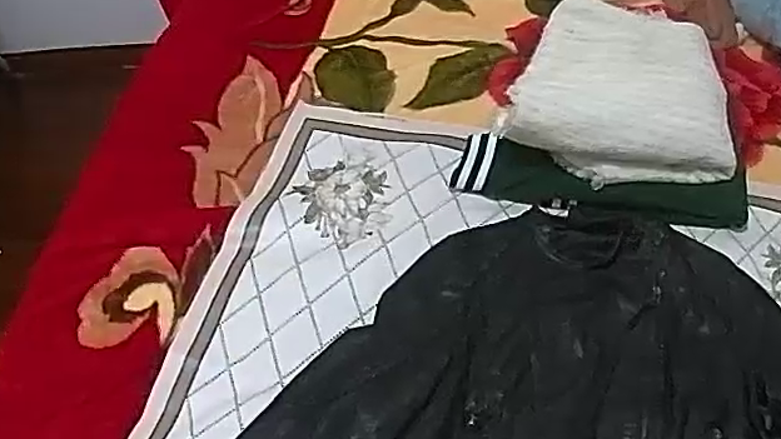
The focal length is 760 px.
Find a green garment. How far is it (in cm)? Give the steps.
Pixel: (498, 168)
Edges: (458, 162), (746, 200)
Span in pixels = √((746 - 458)² + (200 - 162)²) = 290 px
True span ≈ 38.7 cm
Depth = focal length × true span / span in pixels = 760 × 38.7 / 290 = 101.4 cm
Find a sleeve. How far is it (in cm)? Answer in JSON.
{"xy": [346, 410], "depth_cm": 81.1}
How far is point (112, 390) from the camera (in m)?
0.824
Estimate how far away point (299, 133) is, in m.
1.067
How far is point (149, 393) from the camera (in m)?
0.827
